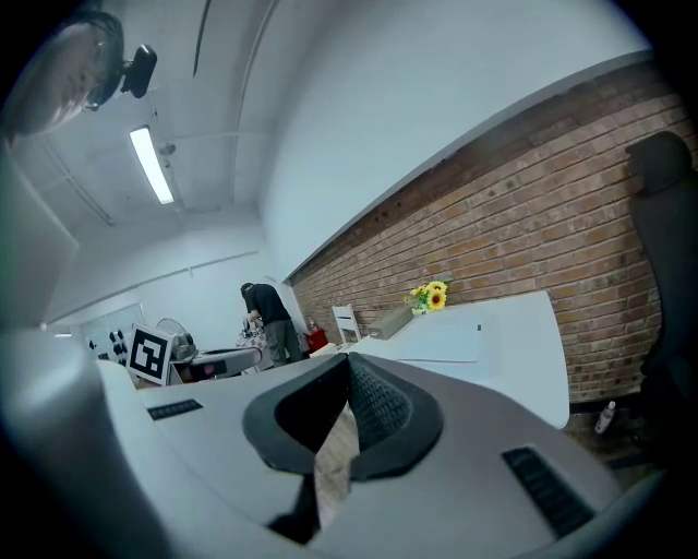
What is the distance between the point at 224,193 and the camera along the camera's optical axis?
2.28 metres

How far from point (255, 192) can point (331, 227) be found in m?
2.35

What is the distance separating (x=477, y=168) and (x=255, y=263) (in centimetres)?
308.3

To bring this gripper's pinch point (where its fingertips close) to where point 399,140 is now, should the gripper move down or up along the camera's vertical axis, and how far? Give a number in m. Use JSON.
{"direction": "up", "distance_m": 0.668}

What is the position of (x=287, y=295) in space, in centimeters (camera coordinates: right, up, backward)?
(-108.2, -33.7, -282.9)

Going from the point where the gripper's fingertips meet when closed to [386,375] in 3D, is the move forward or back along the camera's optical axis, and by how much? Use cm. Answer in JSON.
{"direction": "back", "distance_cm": 3.0}

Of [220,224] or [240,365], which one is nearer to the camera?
[240,365]

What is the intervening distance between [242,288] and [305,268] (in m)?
0.88

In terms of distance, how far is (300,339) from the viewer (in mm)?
2401

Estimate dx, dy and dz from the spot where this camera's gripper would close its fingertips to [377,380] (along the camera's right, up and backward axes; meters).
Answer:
(0.022, 0.001, 0.033)

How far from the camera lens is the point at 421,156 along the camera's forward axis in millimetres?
561

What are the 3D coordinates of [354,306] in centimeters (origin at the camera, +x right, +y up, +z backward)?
(6.6, -27.3, -148.6)

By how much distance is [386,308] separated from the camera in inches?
46.24

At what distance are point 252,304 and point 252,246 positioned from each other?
1.43 meters

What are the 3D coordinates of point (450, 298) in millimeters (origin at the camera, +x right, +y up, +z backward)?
(544, -117, -779)

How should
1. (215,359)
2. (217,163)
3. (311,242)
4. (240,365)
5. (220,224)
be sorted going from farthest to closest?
(220,224) → (217,163) → (311,242) → (240,365) → (215,359)

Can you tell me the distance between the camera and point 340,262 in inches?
57.91

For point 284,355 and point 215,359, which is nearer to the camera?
point 215,359

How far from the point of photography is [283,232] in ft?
6.62

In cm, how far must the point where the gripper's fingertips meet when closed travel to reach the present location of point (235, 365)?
18.6

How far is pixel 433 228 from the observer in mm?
758

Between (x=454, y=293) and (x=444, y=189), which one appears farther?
(x=454, y=293)

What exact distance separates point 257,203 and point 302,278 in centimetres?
183.1

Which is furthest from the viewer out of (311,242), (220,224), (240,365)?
(220,224)

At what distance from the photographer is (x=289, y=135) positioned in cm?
127.4

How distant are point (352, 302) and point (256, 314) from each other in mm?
1143

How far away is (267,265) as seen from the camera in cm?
279.1
